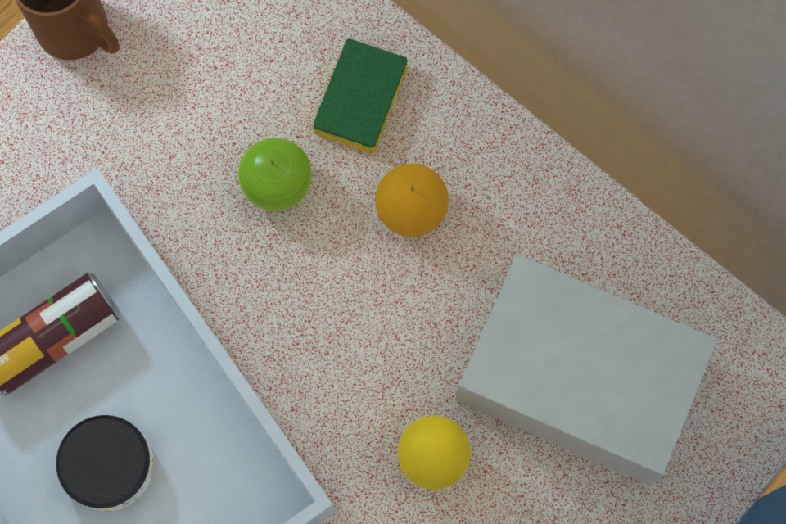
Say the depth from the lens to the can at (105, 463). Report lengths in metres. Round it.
1.4
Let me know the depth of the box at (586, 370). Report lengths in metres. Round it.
1.4
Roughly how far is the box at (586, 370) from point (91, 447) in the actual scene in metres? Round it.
0.5
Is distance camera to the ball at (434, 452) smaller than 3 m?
Yes.
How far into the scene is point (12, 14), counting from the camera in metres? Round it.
2.5
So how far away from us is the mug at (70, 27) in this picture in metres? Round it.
1.5
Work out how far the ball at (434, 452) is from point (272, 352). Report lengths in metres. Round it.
0.2
